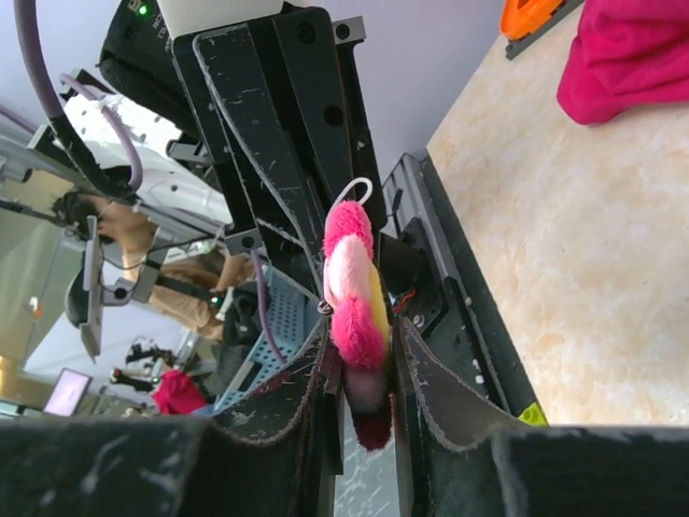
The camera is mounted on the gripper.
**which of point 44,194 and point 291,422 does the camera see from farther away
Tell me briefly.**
The farther one is point 44,194.

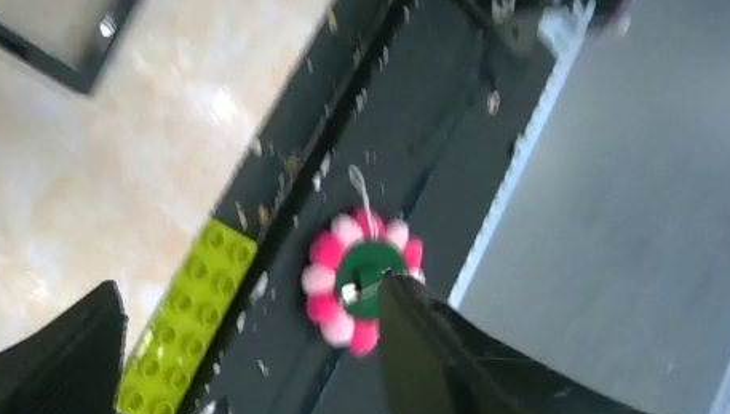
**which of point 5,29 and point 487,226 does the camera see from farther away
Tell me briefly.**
The farther one is point 487,226.

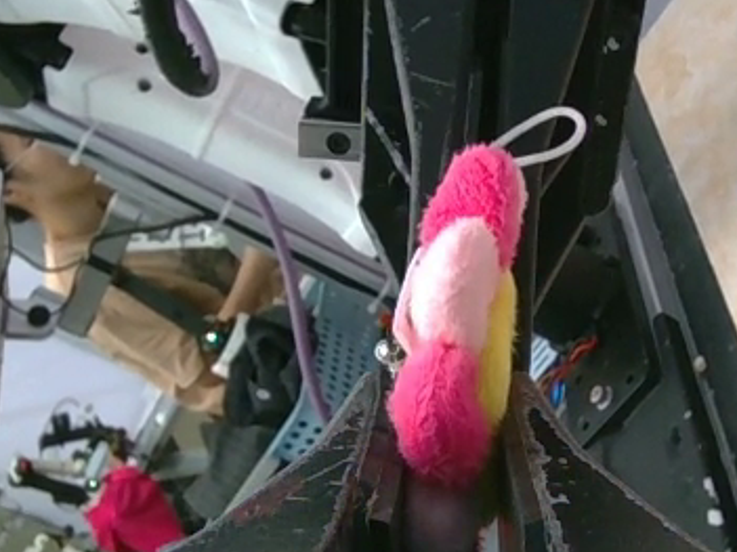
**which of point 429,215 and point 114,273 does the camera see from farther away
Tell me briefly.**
The farther one is point 114,273.

